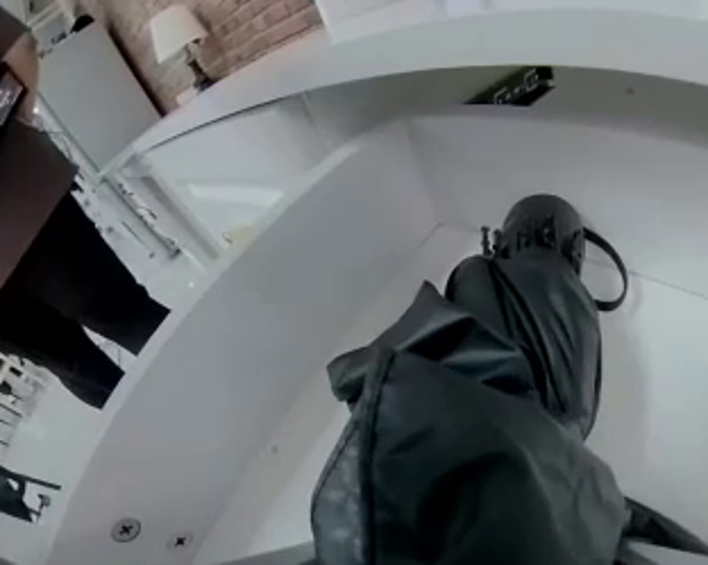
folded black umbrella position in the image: column 482, row 477
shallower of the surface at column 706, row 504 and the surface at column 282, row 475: The surface at column 706, row 504
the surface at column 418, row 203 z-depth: 203 mm
